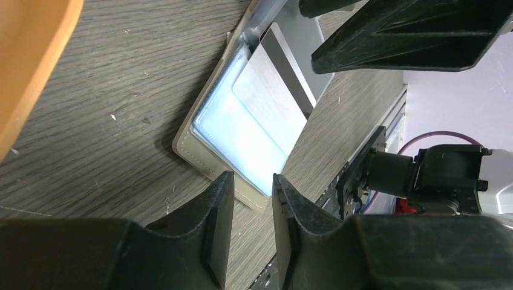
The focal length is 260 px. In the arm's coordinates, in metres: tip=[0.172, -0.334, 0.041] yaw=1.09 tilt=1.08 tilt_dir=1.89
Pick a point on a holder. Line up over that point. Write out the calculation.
Holder: at (236, 133)
Where the gripper would land: (225, 171)
Gap right in the picture ≈ 0.007 m
Gap up in the picture ≈ 0.024 m
Picture right, in the arm's axes = (cos(yaw), sin(yaw)) = (cos(1.09), sin(1.09)) = (0.462, 0.887)
Picture up, in the arm's axes = (-sin(yaw), cos(yaw)) = (-0.887, 0.462)
Move = gap right · picture right + gap up · picture up = 0.007 · (0.462, 0.887) + 0.024 · (-0.887, 0.462) = (-0.018, 0.017) m
Goal = tip + move = (0.172, -0.334) + (-0.018, 0.017) = (0.154, -0.317) m
Distance to move = √((-0.018)² + 0.017²) = 0.025 m
Lined up to begin with (within 0.02 m)? 0.025 ≥ 0.02, so no
